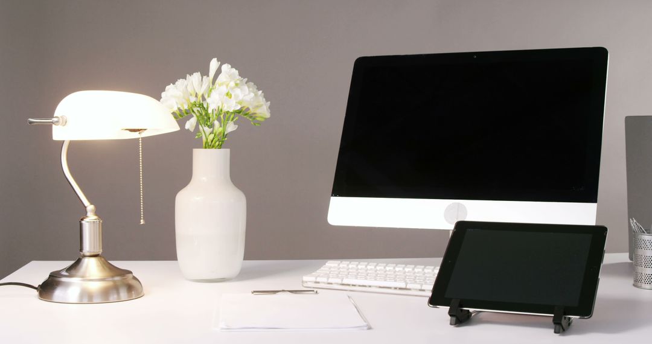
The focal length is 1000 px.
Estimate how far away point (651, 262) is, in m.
1.732
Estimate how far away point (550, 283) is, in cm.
150.0
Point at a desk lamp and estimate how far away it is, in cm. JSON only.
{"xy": [92, 128], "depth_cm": 167.1}
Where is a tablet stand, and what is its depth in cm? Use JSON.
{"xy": [466, 314], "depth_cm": 150.6}
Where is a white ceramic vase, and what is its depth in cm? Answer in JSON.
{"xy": [210, 219], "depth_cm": 177.0}
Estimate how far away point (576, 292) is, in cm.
147.5
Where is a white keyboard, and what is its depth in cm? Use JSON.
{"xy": [373, 277], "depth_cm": 172.8}
